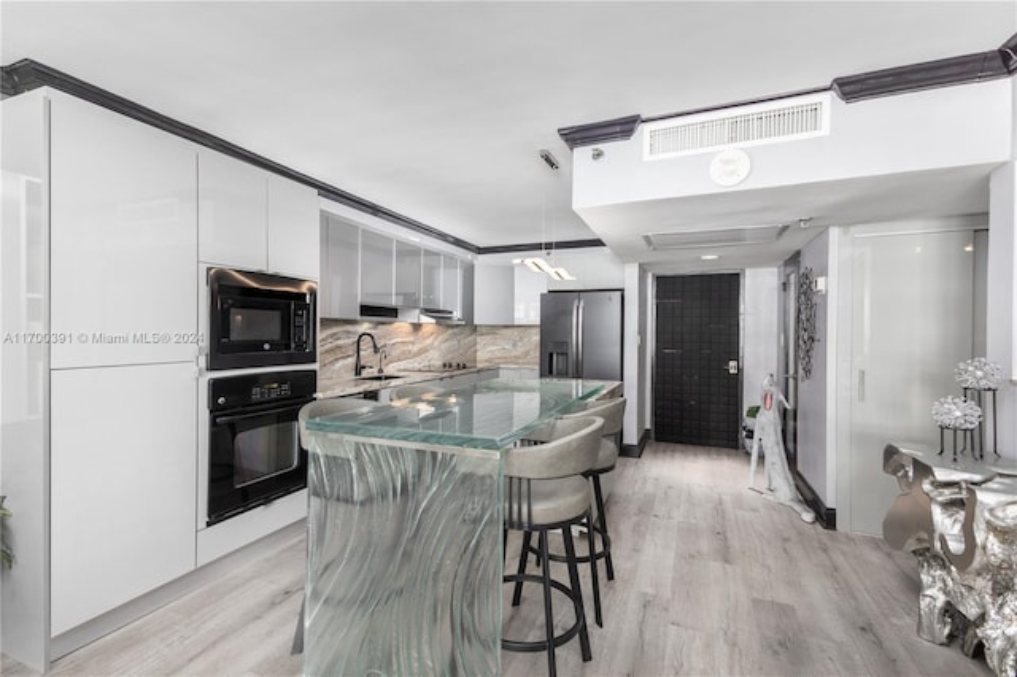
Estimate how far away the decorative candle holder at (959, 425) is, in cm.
221.1
